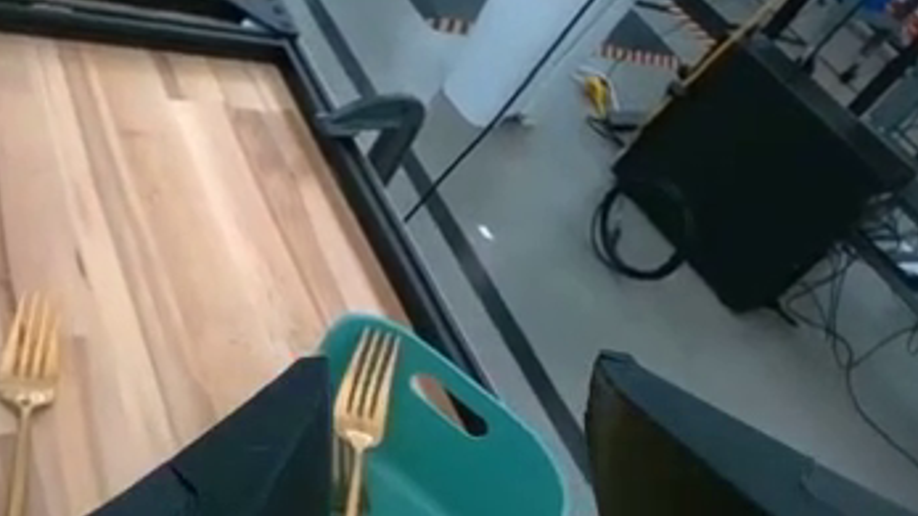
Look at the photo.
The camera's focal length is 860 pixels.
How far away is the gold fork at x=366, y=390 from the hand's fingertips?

33.5 cm

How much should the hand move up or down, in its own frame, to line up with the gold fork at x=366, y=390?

down: 16.9 cm

